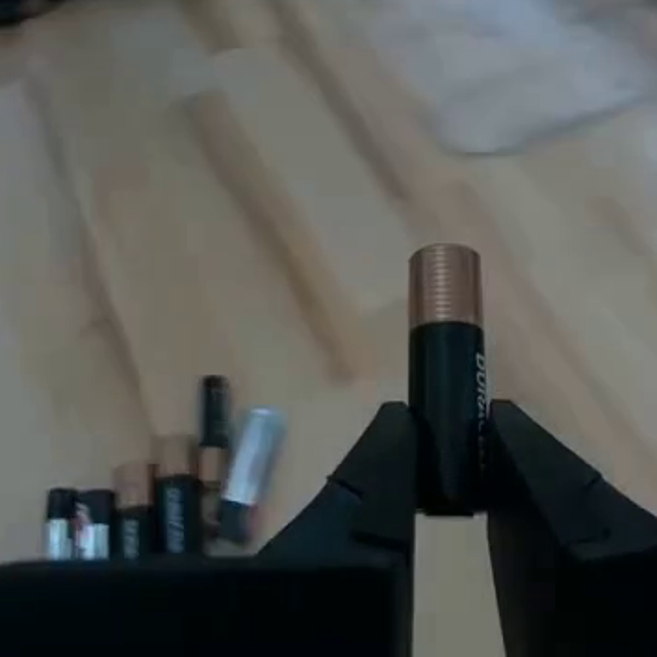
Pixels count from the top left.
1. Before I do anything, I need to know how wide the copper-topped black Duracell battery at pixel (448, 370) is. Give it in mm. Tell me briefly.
Edge to edge, the copper-topped black Duracell battery at pixel (448, 370) spans 13 mm.
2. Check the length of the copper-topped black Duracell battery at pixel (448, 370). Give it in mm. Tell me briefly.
The estimated length of the copper-topped black Duracell battery at pixel (448, 370) is 46 mm.
